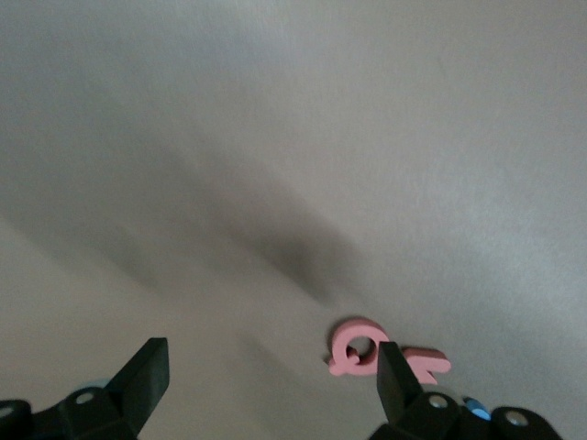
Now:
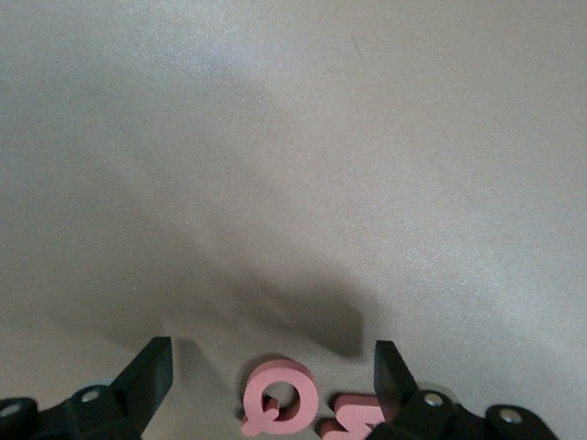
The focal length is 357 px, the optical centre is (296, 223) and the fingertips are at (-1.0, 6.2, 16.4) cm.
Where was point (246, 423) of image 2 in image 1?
[334, 365]
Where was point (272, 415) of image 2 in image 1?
[354, 361]
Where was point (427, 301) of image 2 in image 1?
[484, 279]
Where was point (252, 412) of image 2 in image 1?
[339, 357]
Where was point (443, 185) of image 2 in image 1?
[506, 185]
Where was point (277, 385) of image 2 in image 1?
[358, 338]
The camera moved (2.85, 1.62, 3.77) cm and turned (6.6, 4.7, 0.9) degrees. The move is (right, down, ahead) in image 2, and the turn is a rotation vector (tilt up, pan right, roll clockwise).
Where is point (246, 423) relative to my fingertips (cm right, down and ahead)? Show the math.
Match in image 1: (334, 365)
Lens distortion: small
Without the rotation = (334, 365) rotated by (-6.6, -4.7, -0.9) degrees = (308, 414)
Parallax in x = 308 - 246 = 62 px
Pixels from centre = 308 - 296 = 12 px
Depth = (focal length · move right - pixels from centre · move ahead) / parallax = (357 · 2.85 - 12 · 3.77) / 62 = (1017.45 - 45.24) / 62 = 972.21 / 62 = 15.7 cm
Right of the camera = (x - centre x) · depth / focal length = (246 - 296) · 15.7 / 357 = -2.2 cm
Down from the camera = (y - centre y) · depth / focal length = (423 - 223) · 15.7 / 357 = 8.8 cm
From the fingertips = (right, down, depth) - fingertips = (-2.2, 8.8, 15.7) - (-1.0, 6.2, 16.4) = (-1.2, 2.6, -0.7) cm
Is that point where the fingertips would close? no
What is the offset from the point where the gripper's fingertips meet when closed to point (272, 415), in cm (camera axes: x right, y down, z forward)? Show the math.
Match in image 1: (354, 361)
Lens distortion: small
Without the rotation = (354, 361) rotated by (-6.6, -4.7, -0.9) degrees = (329, 408)
Parallax in x = 329 - 272 = 57 px
Pixels from centre = 329 - 296 = 33 px
Depth = (focal length · move right - pixels from centre · move ahead) / parallax = (357 · 2.85 - 33 · 3.77) / 57 = (1017.45 - 124.41) / 57 = 893.04 / 57 = 15.7 cm
Right of the camera = (x - centre x) · depth / focal length = (272 - 296) · 15.7 / 357 = -1.1 cm
Down from the camera = (y - centre y) · depth / focal length = (415 - 223) · 15.7 / 357 = 8.4 cm
From the fingertips = (right, down, depth) - fingertips = (-1.1, 8.4, 15.7) - (-1.0, 6.2, 16.4) = (-0.1, 2.2, -0.7) cm
Is that point where the fingertips would close? no
